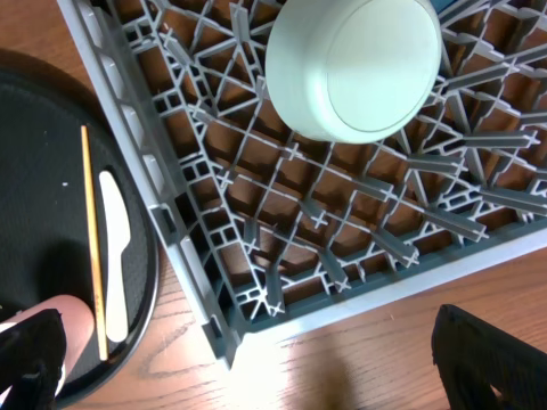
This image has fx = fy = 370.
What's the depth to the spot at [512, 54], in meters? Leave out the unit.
0.327
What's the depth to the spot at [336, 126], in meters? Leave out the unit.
0.241
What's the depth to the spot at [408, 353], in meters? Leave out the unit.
0.395
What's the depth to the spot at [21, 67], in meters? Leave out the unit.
0.330
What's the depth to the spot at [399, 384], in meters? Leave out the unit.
0.400
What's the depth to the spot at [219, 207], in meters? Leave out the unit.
0.345
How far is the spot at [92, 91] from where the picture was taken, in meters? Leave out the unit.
0.336
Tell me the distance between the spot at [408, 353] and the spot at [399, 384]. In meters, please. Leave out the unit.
0.036
